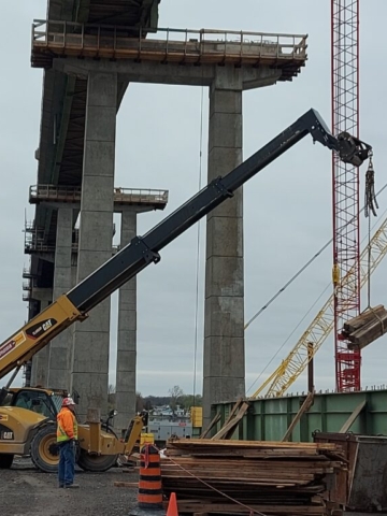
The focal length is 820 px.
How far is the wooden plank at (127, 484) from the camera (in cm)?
1166.4
